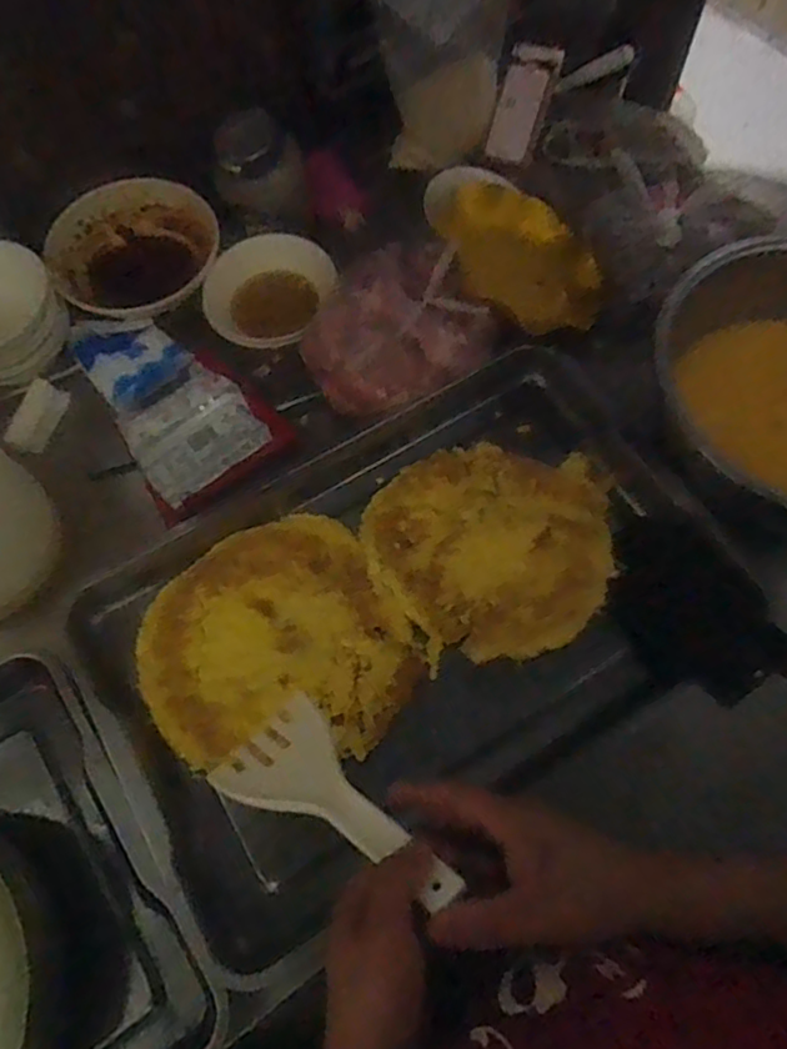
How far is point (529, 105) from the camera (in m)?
0.85
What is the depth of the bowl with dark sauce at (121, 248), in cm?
84.3
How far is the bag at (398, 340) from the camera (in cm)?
75.3
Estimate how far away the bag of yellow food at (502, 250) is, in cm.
82.5
